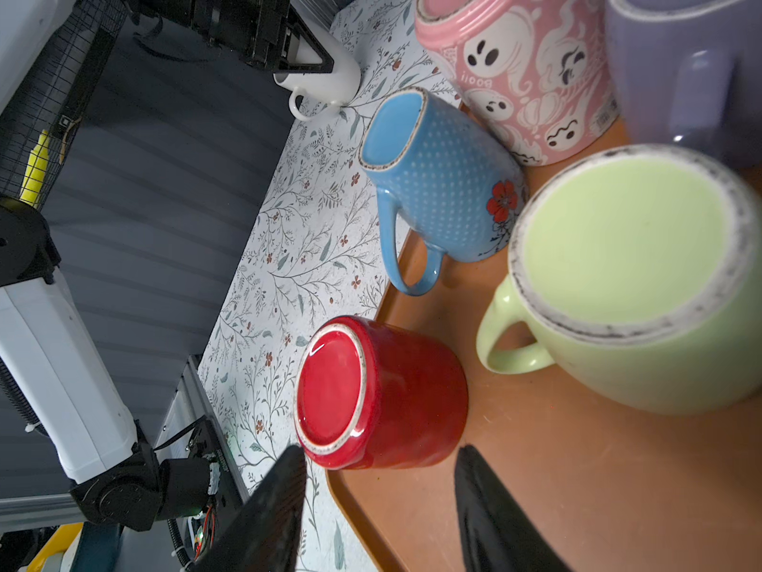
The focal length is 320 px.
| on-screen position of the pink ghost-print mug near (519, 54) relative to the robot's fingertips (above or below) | above |
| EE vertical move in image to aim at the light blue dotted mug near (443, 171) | up |
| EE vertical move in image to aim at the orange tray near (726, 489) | down |
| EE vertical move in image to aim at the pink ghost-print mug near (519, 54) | up |
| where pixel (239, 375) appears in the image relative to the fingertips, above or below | above |
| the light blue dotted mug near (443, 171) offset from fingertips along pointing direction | 12.6 cm |
